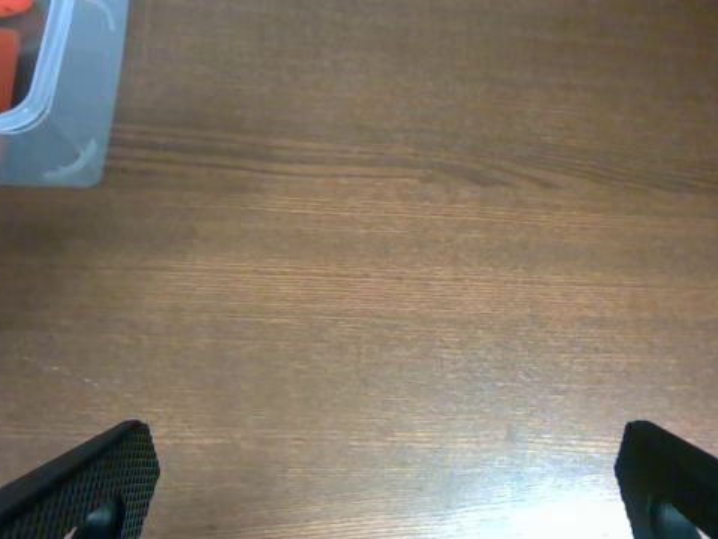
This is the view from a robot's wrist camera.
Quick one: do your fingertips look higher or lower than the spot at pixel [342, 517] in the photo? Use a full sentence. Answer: The fingertips are higher in the photo.
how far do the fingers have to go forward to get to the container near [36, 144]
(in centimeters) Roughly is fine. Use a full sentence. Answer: The approach depth from the fingertips to the container near [36, 144] is about 19 centimeters.
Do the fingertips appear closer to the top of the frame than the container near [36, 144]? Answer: No.
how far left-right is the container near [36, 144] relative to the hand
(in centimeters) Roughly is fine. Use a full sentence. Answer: To be in line with the container near [36, 144], the fingertips should slide 18 centimeters to the left.
